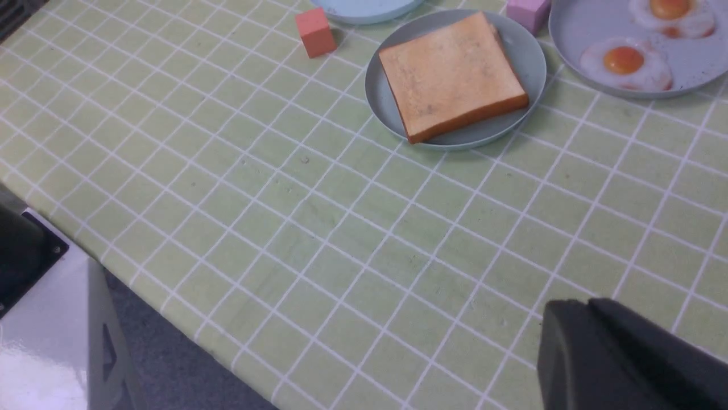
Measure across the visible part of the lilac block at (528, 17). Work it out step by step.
True size ≈ 4.2 cm
Edge pixels: (508, 17), (547, 17)
Apparent size = 547 − 508 = 39 px
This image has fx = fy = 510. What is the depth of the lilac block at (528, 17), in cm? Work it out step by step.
Distance = focal length × true size / apparent size = 510 × 4.2 / 39 = 54.9 cm
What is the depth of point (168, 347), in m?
1.24
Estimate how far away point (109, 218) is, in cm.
55.4
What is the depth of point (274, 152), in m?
0.56
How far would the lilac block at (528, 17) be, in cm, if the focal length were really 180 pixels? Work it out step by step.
Distance = focal length × true size / apparent size = 180 × 4.2 / 39 = 19.4 cm
